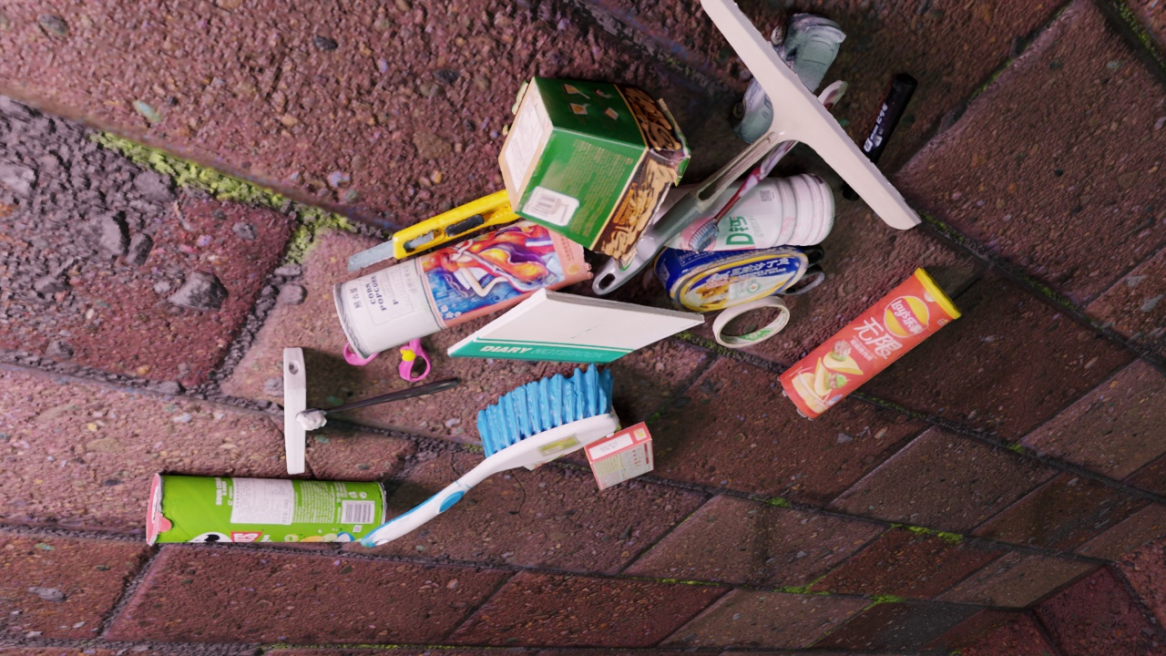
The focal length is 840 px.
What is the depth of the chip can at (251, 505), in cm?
90.2
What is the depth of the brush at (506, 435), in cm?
91.3
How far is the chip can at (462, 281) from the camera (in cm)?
73.2
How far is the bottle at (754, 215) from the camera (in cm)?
77.0
